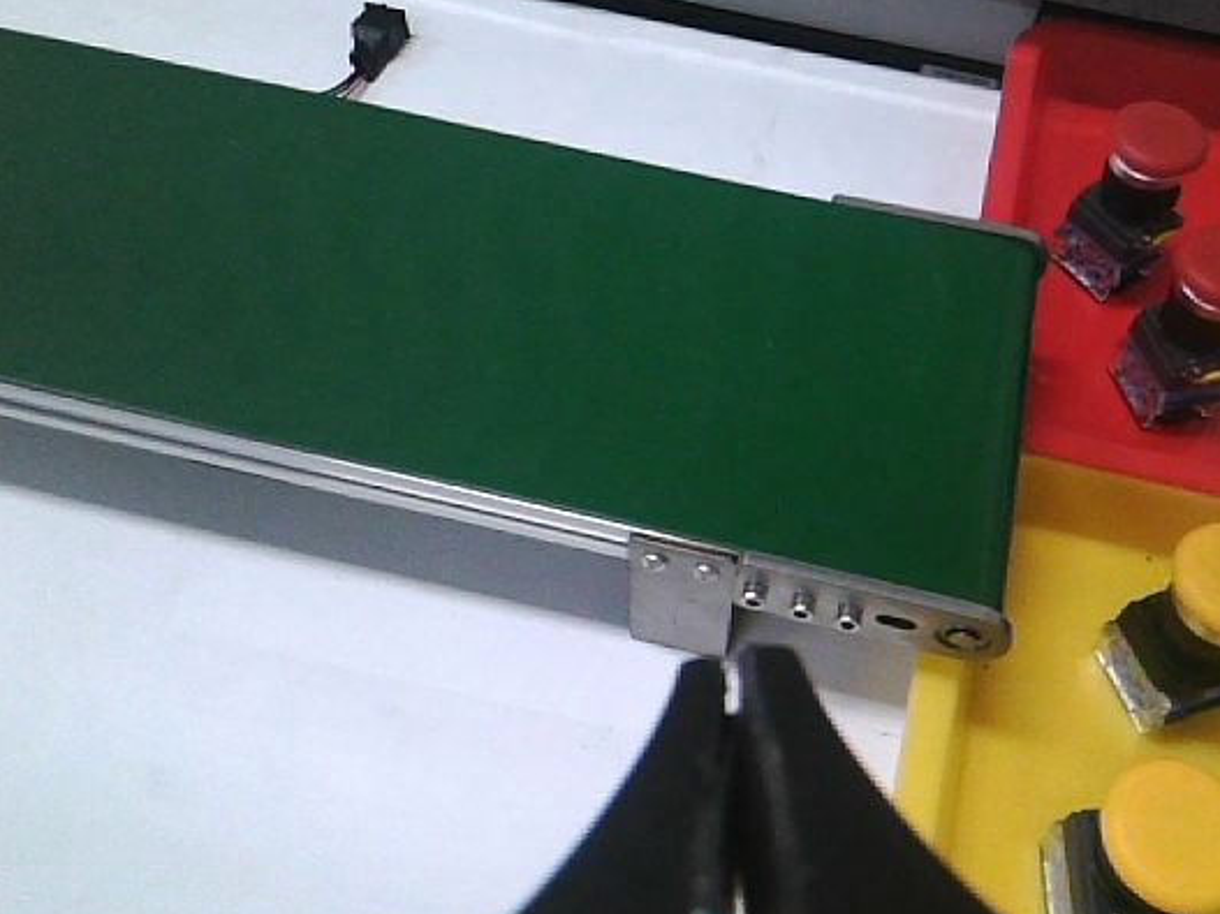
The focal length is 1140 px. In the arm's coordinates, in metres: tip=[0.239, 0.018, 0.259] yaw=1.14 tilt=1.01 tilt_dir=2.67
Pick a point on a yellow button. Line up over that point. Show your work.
Yellow button: pixel (1179, 834)
Where the gripper would land: below the picture
Offset right in the picture ≈ 0.114 m
Offset up in the picture ≈ 0.048 m
Picture right, in the arm's axes = (cos(yaw), sin(yaw)) = (cos(1.14), sin(1.14)) = (0.418, 0.909)
Picture up, in the arm's axes = (-sin(yaw), cos(yaw)) = (-0.909, 0.418)
Move = offset right · picture right + offset up · picture up = 0.114 · (0.418, 0.909) + 0.048 · (-0.909, 0.418) = (0.004, 0.124) m
Target = tip + move = (0.239, 0.018) + (0.004, 0.124) = (0.243, 0.142) m
Length of the move = √(0.004² + 0.124²) = 0.124 m
Lined up already (within 0.02 m)? 0.124 ≥ 0.02, so no
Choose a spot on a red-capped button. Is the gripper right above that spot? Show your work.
Red-capped button: pixel (1158, 139)
Where the gripper would land: below the picture
Offset right in the picture ≈ 0.164 m
Offset up in the picture ≈ 0.301 m
Picture right, in the arm's axes = (cos(yaw), sin(yaw)) = (cos(1.14), sin(1.14)) = (0.418, 0.909)
Picture up, in the arm's axes = (-sin(yaw), cos(yaw)) = (-0.909, 0.418)
Move = offset right · picture right + offset up · picture up = 0.164 · (0.418, 0.909) + 0.301 · (-0.909, 0.418) = (-0.205, 0.275) m
Target = tip + move = (0.239, 0.018) + (-0.205, 0.275) = (0.034, 0.293) m
Length of the move = √((-0.205)² + 0.275²) = 0.343 m
Lined up (within 0.02 m)? 0.343 ≥ 0.02, so no
